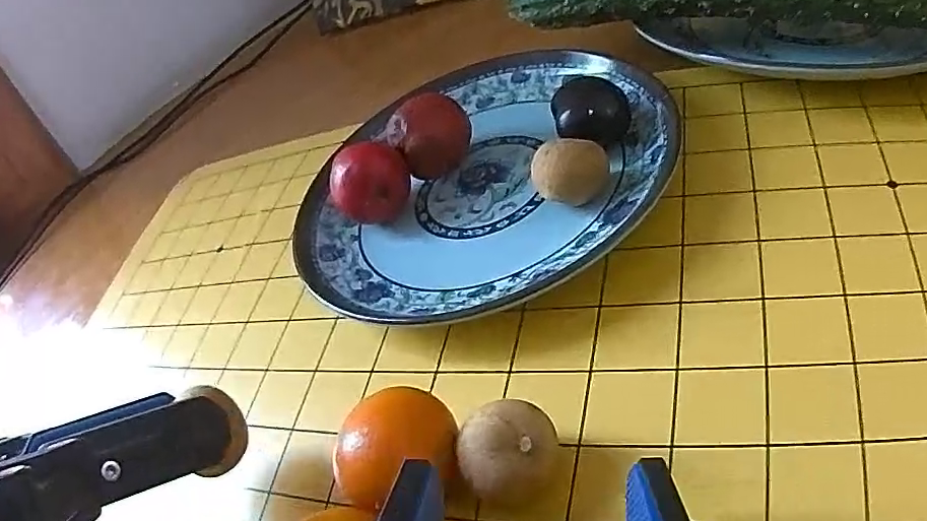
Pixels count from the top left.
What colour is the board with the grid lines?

Yellow

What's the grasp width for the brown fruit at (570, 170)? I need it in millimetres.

about 26 millimetres

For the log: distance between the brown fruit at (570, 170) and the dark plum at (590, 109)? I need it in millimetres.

about 28 millimetres

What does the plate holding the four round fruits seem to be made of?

Glazed ceramic or porcelain

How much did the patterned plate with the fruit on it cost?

The photo doesn't show a price, so I can't tell how much the plate cost.

